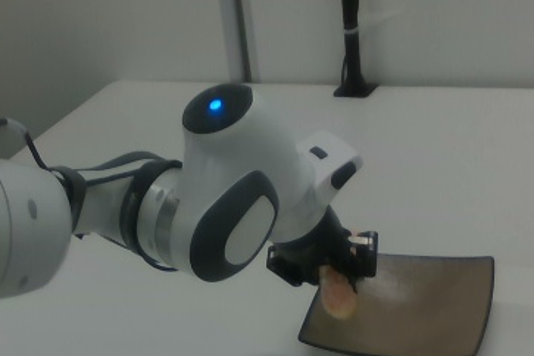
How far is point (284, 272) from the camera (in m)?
1.04
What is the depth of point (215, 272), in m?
0.83
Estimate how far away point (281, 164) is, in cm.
84.1
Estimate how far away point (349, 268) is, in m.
1.02
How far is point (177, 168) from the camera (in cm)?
86.6
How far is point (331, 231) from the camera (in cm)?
94.9
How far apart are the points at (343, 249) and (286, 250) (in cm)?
7.1
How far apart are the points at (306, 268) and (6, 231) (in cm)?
47.0
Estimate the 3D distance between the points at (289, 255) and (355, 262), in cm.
11.0
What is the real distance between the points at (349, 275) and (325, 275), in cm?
3.9
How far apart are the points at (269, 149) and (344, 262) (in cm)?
24.3
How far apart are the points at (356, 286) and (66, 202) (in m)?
0.48
